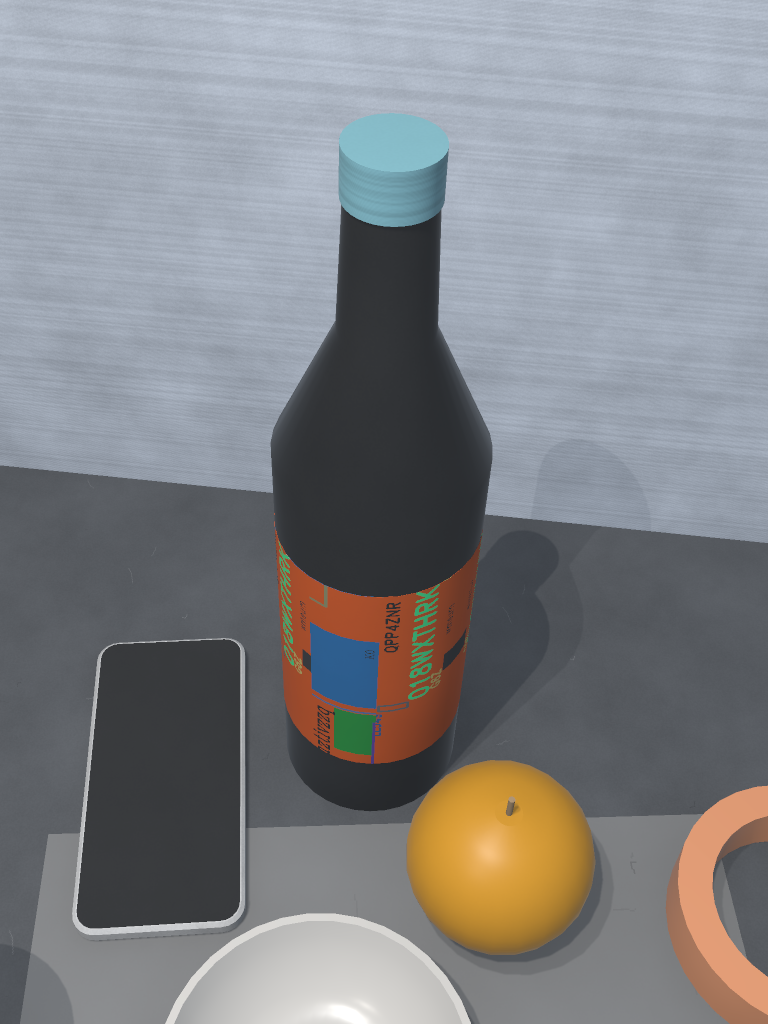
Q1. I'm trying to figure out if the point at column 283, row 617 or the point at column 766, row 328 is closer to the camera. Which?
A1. the point at column 283, row 617

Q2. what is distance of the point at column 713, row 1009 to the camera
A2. 470 mm

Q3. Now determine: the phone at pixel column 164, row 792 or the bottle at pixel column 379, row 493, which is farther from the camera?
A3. the phone

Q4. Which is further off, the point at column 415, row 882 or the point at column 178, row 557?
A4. the point at column 178, row 557

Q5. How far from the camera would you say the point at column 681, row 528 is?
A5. 735 mm

